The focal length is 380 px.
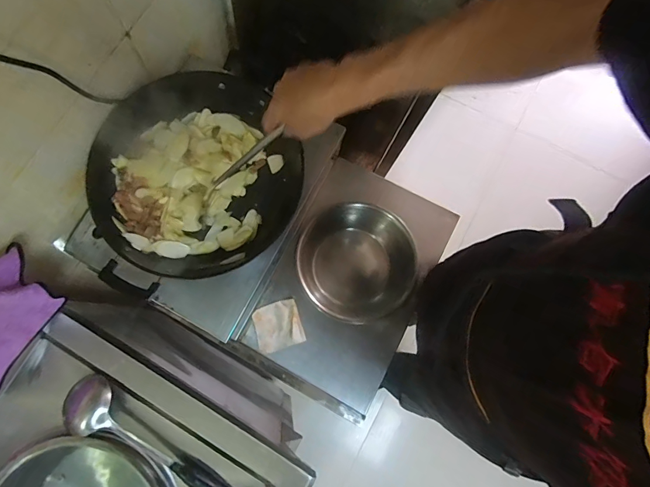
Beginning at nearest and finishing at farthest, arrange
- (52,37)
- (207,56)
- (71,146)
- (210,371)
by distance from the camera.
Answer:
(52,37), (71,146), (207,56), (210,371)

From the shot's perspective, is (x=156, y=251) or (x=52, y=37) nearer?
(x=52, y=37)

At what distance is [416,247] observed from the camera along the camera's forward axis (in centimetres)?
89.7

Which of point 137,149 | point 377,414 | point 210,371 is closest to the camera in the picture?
point 137,149

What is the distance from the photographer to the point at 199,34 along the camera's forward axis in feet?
2.655

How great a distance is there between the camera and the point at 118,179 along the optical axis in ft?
2.291

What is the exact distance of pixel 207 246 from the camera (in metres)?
0.729

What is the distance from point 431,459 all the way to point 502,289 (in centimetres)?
126.4

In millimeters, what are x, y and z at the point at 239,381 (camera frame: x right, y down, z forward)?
(-265, 425, 1155)

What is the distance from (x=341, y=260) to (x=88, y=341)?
23.00 inches

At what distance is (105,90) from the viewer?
0.604 meters

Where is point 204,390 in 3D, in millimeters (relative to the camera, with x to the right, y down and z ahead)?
(-227, 276, 693)

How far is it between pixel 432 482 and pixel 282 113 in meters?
1.531

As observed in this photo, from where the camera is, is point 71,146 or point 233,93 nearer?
point 71,146

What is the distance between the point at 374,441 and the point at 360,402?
810mm

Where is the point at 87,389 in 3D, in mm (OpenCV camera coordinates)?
(-402, 247, 604)

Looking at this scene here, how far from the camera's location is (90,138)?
657 mm

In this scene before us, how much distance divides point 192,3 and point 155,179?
377 millimetres

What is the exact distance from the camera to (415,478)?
1.486m

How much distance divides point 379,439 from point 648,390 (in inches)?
56.84

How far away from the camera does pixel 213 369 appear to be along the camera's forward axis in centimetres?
113.3

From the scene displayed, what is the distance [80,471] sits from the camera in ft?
2.083

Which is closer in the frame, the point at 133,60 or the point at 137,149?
the point at 133,60
